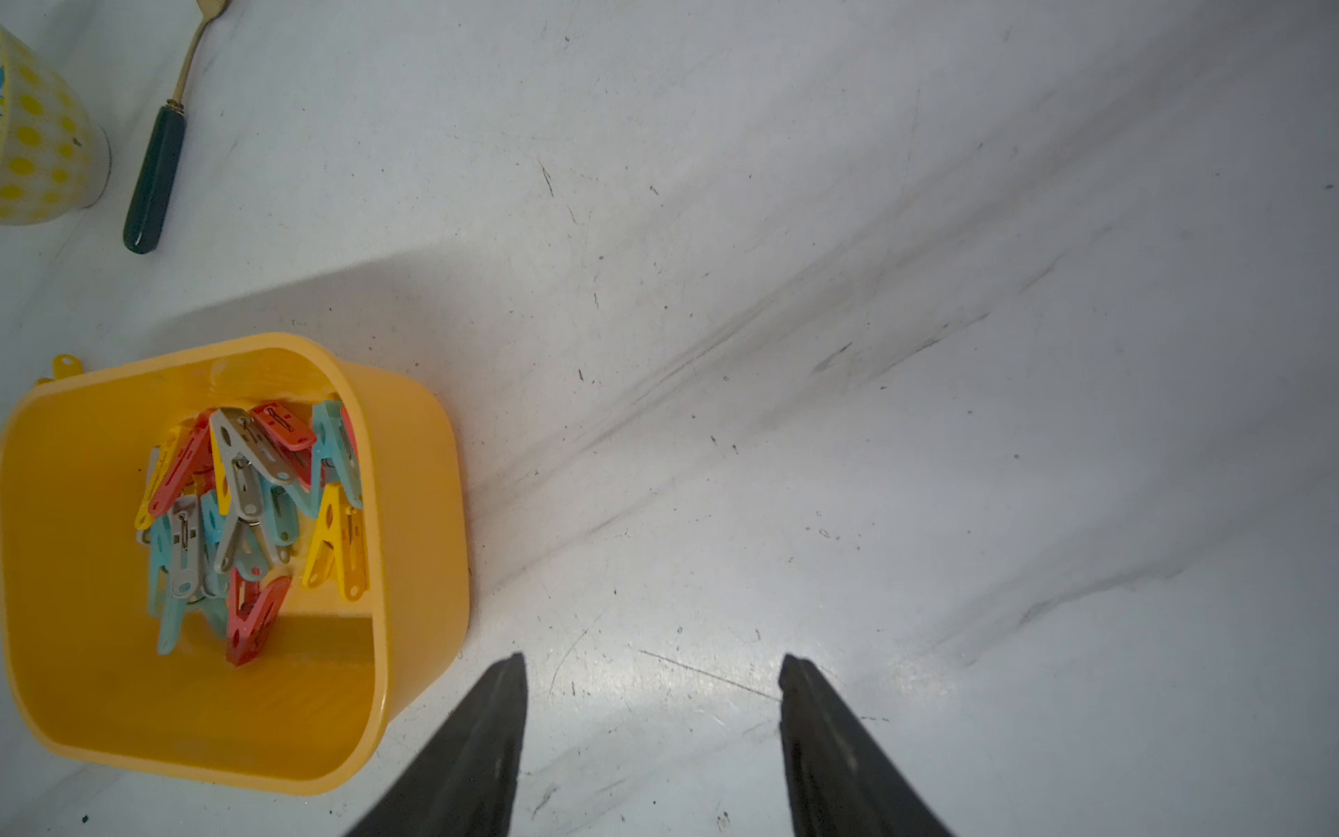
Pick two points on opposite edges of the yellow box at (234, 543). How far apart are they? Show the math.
True size ≈ 16.8 cm
Opposite edges: (234, 340), (234, 785)
Size in pixels = 785 − 340 = 445 px
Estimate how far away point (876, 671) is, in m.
0.178
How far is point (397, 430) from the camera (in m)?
0.183
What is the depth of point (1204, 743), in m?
0.150
